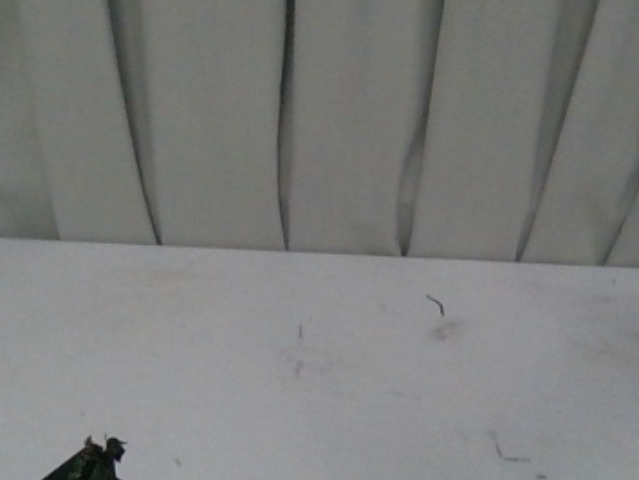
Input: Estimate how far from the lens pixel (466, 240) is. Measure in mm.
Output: 691 mm.
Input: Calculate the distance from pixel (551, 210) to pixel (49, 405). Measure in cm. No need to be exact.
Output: 46 cm.
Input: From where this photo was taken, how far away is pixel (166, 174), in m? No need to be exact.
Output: 0.66 m.
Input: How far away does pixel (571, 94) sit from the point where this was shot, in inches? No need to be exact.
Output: 24 in.
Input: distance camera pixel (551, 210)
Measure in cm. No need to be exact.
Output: 67 cm.
